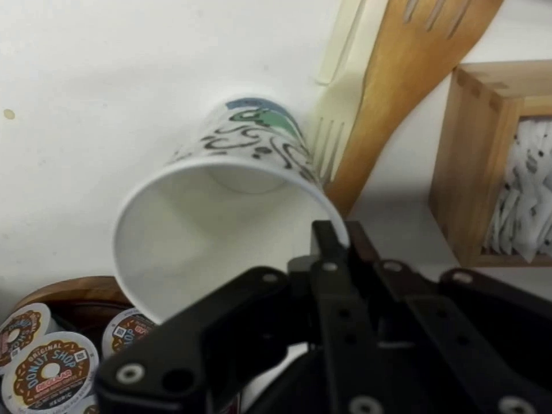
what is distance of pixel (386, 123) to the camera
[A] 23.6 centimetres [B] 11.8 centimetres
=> [A] 23.6 centimetres
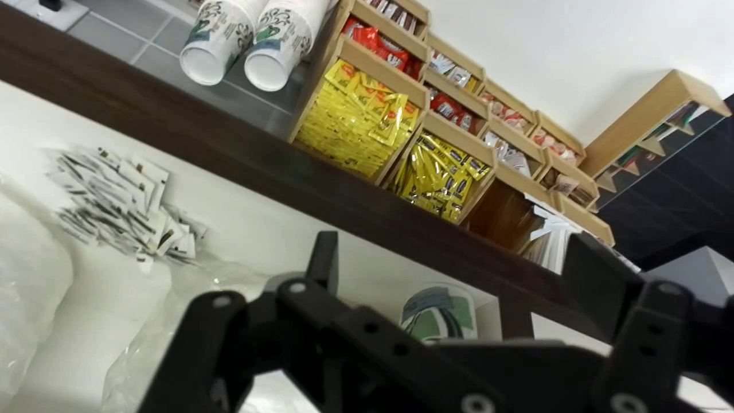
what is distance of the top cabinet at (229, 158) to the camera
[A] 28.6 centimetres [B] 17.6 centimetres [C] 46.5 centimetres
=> [A] 28.6 centimetres
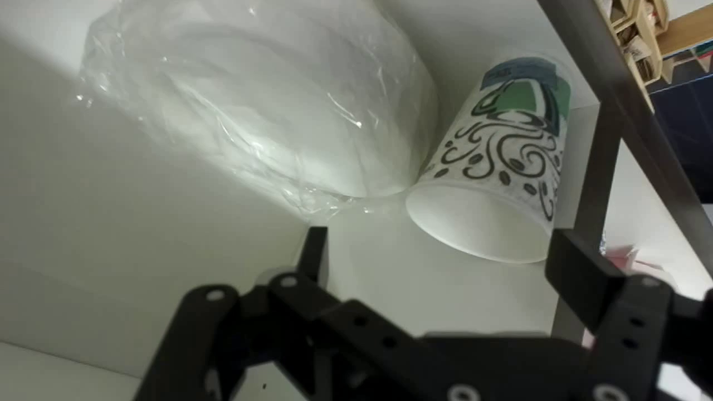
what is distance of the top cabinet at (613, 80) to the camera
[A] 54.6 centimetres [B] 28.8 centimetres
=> [B] 28.8 centimetres
